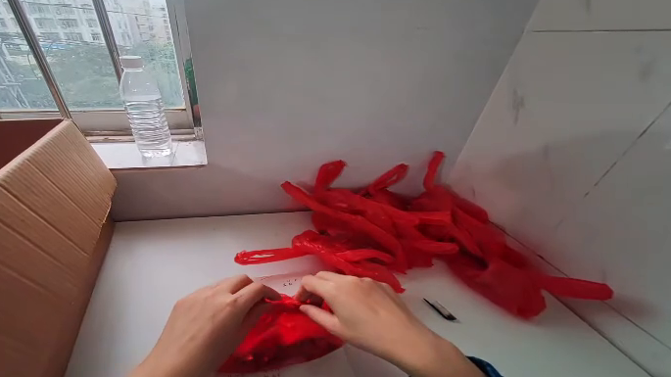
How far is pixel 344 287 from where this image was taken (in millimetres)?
308

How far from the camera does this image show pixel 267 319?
333mm

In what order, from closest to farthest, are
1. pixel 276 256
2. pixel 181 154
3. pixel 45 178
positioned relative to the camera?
pixel 45 178, pixel 276 256, pixel 181 154

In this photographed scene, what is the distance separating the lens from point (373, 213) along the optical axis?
0.545m

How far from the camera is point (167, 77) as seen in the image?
623 millimetres

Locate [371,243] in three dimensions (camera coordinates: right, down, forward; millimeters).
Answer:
(59, 130, 576)

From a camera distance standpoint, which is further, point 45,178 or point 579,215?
point 579,215

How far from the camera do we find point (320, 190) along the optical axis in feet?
2.021

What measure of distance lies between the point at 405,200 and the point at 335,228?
0.210m

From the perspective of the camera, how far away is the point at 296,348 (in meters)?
0.364

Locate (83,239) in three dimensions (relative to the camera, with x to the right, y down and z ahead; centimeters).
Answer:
(-29.3, 8.0, 31.5)

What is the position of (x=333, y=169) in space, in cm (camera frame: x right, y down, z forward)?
(-0.7, -5.2, 63.1)

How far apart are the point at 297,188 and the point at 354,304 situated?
1.073 feet

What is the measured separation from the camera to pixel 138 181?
1.798ft

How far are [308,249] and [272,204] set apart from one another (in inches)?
8.04

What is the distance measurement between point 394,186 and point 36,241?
2.070 ft

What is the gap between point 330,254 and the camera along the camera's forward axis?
465 millimetres

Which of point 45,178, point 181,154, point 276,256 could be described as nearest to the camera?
point 45,178

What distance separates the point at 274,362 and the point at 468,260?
14.47 inches

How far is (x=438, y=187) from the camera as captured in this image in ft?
2.160

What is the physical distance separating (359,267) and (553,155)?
0.374m

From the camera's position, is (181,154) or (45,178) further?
(181,154)
